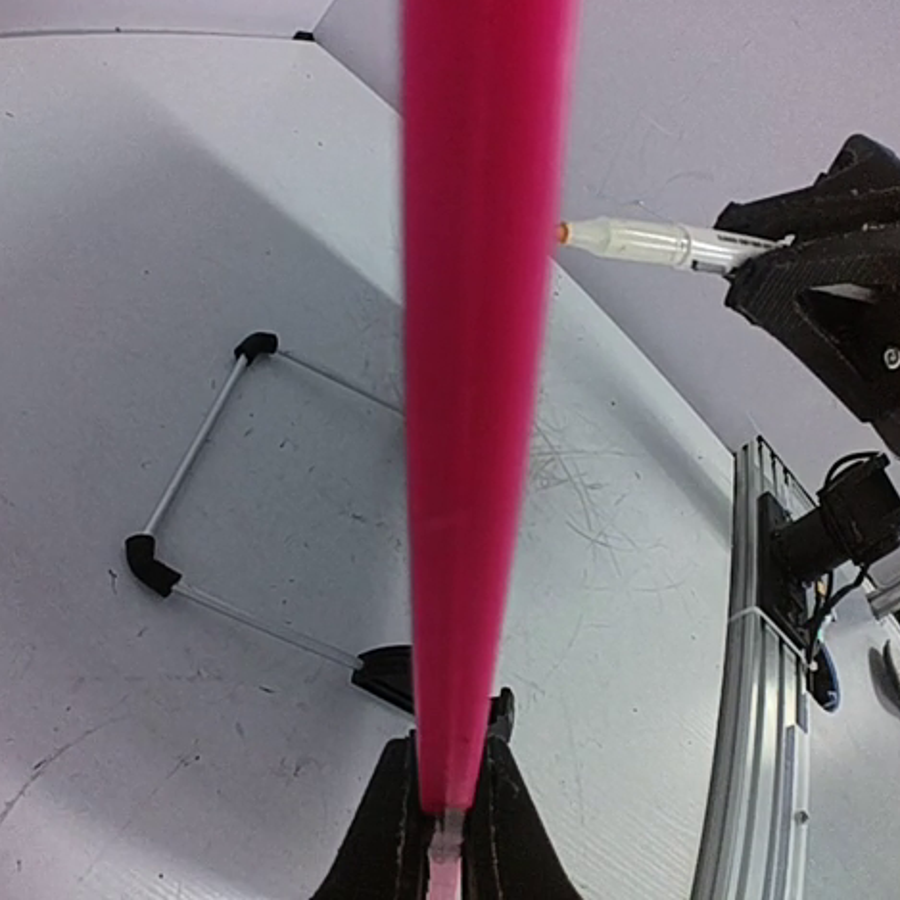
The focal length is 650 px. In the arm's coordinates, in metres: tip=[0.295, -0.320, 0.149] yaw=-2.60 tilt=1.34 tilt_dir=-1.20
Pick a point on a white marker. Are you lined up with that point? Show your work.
White marker: at (649, 242)
Spot straight below the gripper: (187, 850)
Error right in the image: about 0.010 m
Error up in the image: about 0.092 m
Image right, in the arm's axes = (cos(yaw), sin(yaw)) = (cos(-2.60), sin(-2.60)) = (-0.857, -0.516)
Image up, in the arm's axes = (-sin(yaw), cos(yaw)) = (0.516, -0.857)
Move = error right * image right + error up * image up = 0.010 * (-0.857, -0.516) + 0.092 * (0.516, -0.857) = (0.039, -0.084) m
New position = tip + move = (0.295, -0.320) + (0.039, -0.084) = (0.334, -0.404) m
Distance to move = sqrt(0.039^2 + (-0.084)^2) = 0.093 m
Lined up (within 0.02 m)? 0.093 >= 0.02, so no
